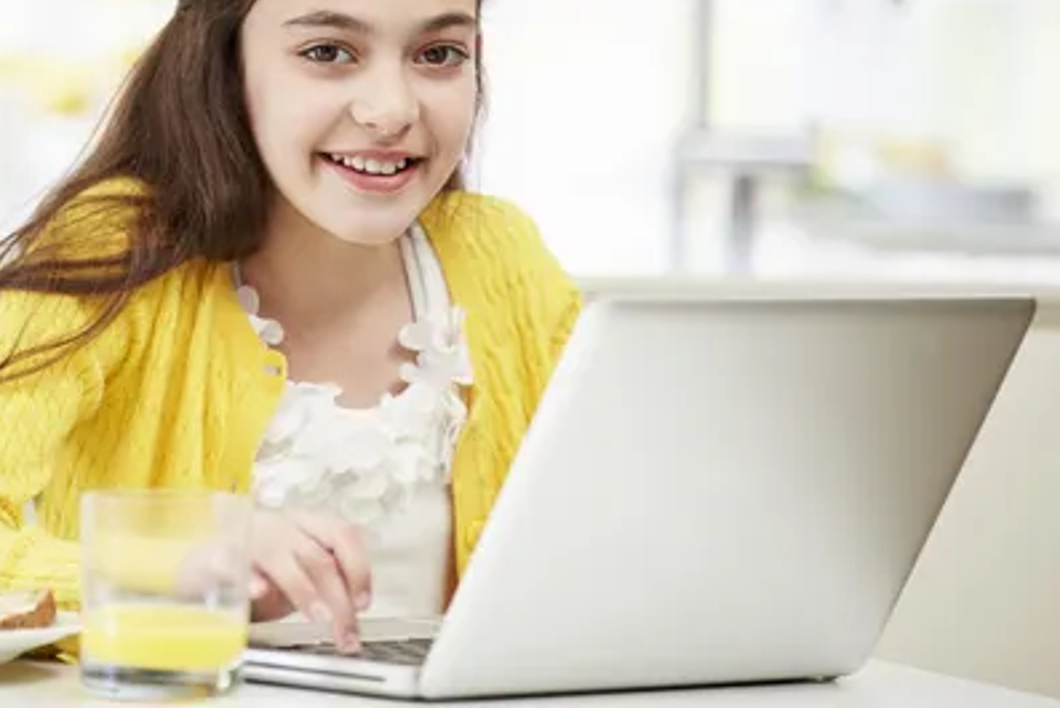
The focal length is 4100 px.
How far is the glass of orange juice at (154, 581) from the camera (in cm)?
192.4
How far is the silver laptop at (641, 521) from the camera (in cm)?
196.0
